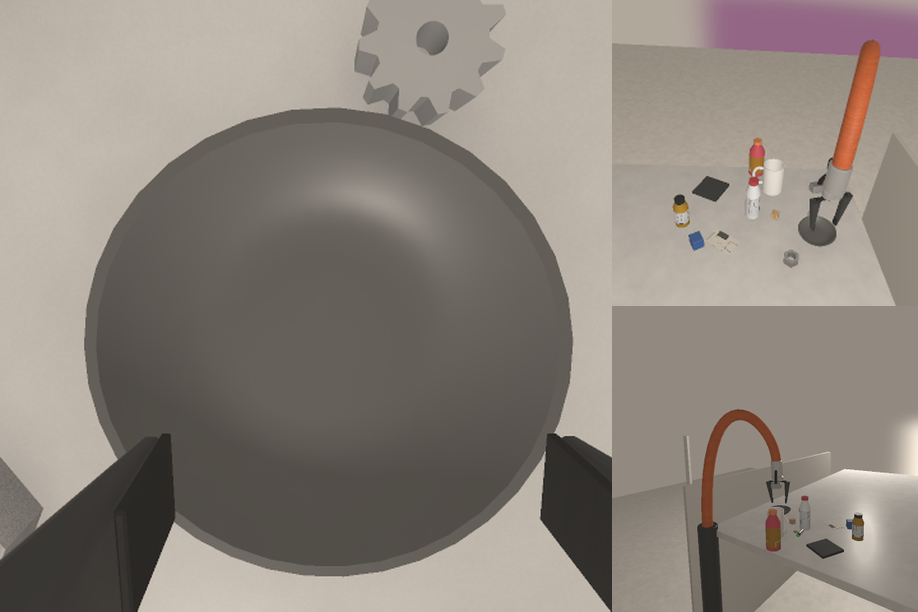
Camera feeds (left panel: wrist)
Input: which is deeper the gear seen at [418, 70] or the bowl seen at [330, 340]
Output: The bowl.
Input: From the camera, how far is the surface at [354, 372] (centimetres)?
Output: 14.6 centimetres.
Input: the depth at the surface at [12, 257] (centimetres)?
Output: 14.7 centimetres.
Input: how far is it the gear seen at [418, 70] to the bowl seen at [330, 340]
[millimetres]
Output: 69 millimetres.
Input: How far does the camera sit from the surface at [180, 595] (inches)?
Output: 6.6 inches.
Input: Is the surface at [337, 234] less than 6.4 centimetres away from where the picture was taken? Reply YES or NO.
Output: NO.
